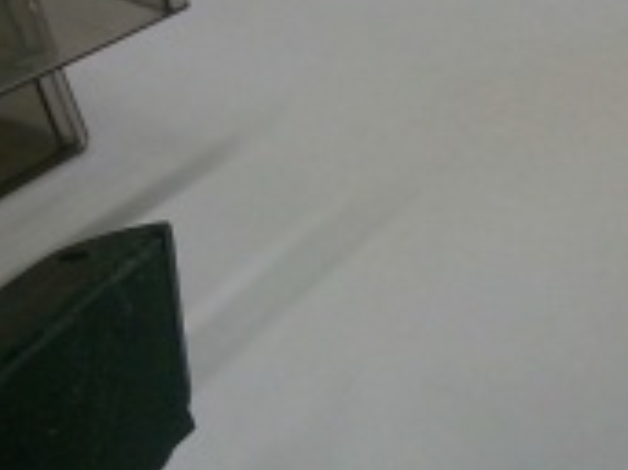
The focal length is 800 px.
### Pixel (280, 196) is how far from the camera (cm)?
Around 26.9 cm.

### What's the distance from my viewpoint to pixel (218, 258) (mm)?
Around 247 mm.

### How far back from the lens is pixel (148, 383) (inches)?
Around 3.4 in.

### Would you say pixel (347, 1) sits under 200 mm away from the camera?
No.

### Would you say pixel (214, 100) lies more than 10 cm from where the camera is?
Yes.

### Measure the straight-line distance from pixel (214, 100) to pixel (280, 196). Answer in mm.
Around 75 mm.

